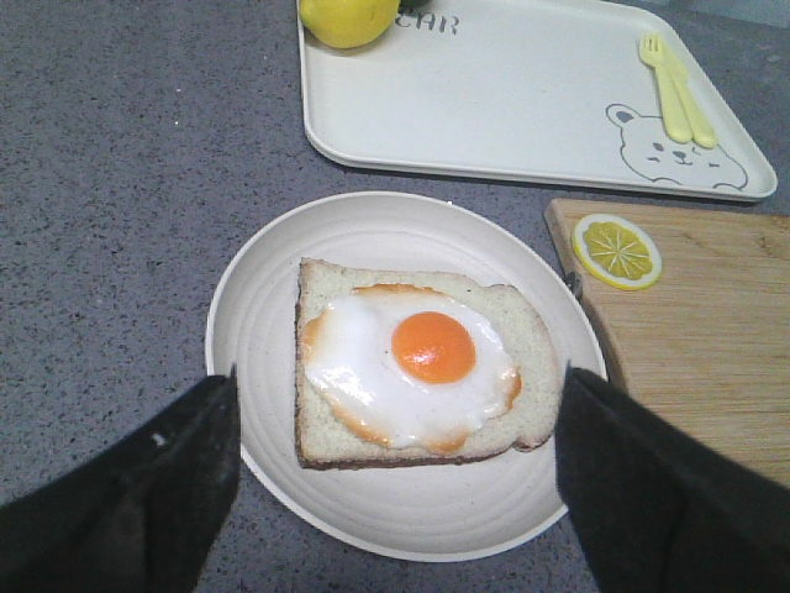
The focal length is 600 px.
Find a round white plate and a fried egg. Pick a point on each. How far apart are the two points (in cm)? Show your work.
Round white plate: pixel (266, 321), depth: about 30.8 cm
Fried egg: pixel (414, 358), depth: about 28.9 cm
Offset across the image: about 7.6 cm
Depth offset = 30.8 - 28.9 = 1.9 cm
Distance = sqrt(offset across the image^2 + depth offset^2) = sqrt(7.6^2 + 1.9^2) = 7.8 cm
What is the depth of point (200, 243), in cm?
33.2
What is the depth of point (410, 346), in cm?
29.2
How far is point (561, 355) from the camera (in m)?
0.329
